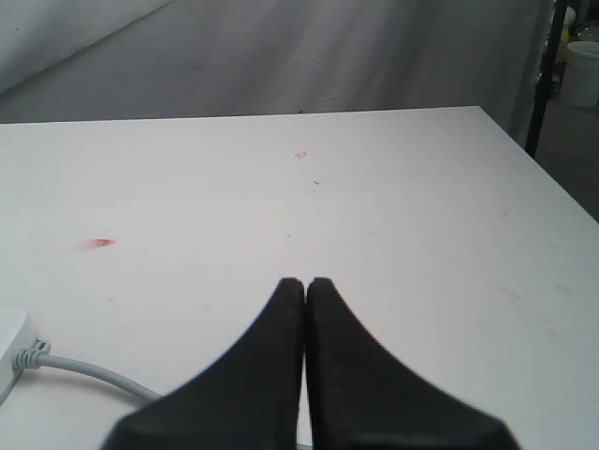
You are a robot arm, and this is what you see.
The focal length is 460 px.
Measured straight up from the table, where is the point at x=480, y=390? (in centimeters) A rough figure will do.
Around 0 cm.

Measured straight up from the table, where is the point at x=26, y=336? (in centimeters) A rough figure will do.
Around 2 cm.

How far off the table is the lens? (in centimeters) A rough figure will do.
Around 26 cm.

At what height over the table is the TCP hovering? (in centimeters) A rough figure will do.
Around 17 cm.

